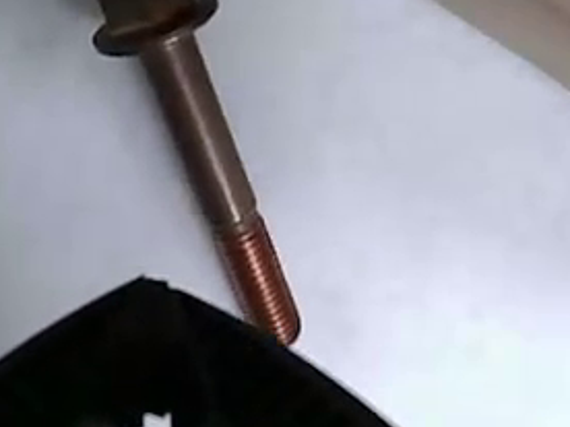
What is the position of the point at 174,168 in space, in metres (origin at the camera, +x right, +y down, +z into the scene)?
(-0.020, -0.008, 0.170)

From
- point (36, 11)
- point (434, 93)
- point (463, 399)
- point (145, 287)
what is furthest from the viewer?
point (463, 399)

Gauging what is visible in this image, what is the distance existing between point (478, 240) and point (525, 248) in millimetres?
12

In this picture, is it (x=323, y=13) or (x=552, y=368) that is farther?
(x=552, y=368)

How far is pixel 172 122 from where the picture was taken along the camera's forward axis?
6.21 inches

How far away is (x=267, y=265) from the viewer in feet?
0.56

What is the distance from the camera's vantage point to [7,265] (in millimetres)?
166

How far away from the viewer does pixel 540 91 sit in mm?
188

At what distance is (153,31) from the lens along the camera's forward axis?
5.78 inches

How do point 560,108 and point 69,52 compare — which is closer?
point 69,52

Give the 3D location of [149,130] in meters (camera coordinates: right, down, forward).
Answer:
(-0.024, -0.015, 0.166)

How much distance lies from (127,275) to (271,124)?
0.128 ft

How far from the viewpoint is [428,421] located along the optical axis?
0.21 m

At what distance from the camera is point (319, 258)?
0.608 ft

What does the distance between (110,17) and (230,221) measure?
0.138 feet

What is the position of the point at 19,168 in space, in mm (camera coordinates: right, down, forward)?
(-47, -8, 161)

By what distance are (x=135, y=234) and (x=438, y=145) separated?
0.203ft

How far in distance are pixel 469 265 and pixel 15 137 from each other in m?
0.10

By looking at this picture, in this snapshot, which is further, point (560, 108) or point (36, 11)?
point (560, 108)

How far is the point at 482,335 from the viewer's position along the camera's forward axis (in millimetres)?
204

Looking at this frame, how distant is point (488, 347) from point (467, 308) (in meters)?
0.01

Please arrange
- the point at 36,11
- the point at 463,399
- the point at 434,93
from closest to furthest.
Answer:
the point at 36,11, the point at 434,93, the point at 463,399

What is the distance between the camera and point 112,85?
0.529ft
